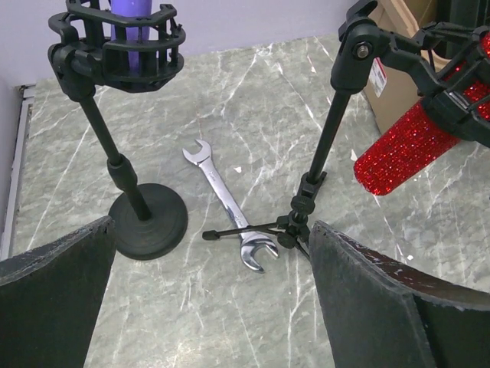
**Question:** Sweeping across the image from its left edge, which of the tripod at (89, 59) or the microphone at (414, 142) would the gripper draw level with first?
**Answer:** The tripod.

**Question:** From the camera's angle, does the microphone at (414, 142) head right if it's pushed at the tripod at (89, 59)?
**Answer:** No.

